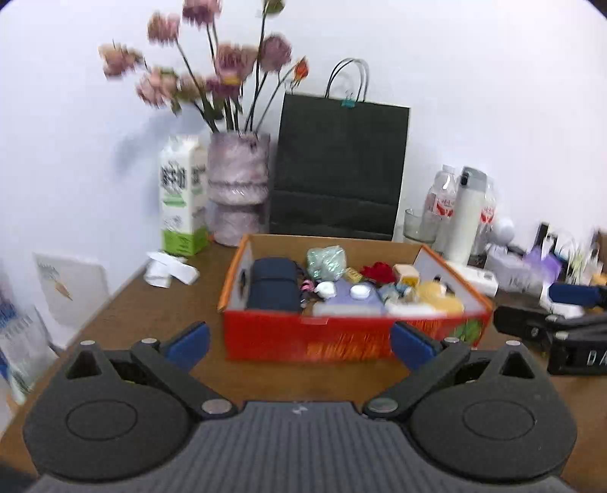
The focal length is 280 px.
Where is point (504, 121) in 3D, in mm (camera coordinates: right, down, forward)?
(533, -347, 542)

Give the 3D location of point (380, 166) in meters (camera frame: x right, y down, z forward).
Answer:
(0.152, -0.167, 0.510)

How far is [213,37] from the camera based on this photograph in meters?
0.50

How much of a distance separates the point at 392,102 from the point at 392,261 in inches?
14.47

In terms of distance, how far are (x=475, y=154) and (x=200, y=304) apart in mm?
697

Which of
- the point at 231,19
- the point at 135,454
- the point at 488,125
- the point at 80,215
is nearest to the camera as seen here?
the point at 135,454

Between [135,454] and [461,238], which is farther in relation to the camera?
[461,238]

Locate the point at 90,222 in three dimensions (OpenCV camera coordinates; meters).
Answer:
(-0.650, -0.100, 0.695)

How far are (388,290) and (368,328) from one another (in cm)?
16.2

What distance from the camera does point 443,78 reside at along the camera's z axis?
52.0 centimetres

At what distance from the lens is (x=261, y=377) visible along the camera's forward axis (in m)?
0.28

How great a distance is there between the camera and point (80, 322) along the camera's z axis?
0.85m

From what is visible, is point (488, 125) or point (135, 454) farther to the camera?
point (488, 125)

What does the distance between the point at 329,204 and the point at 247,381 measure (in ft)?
1.24

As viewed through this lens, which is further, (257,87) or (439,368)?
(257,87)

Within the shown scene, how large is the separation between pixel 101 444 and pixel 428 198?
2.347 feet

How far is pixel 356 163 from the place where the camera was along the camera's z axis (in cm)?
51.6

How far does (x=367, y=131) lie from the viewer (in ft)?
1.62

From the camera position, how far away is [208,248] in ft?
1.85

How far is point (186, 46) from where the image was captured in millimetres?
510

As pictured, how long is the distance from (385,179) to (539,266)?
419mm

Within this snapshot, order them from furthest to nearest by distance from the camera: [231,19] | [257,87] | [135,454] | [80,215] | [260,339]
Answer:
[80,215]
[231,19]
[257,87]
[260,339]
[135,454]

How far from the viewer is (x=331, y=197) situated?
0.54 meters
